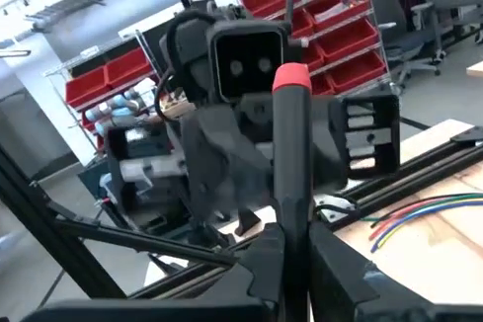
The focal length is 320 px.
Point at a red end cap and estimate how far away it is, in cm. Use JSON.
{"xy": [290, 80], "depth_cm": 10.7}
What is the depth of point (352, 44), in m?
3.23
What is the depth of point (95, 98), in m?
3.45
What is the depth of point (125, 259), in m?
2.57
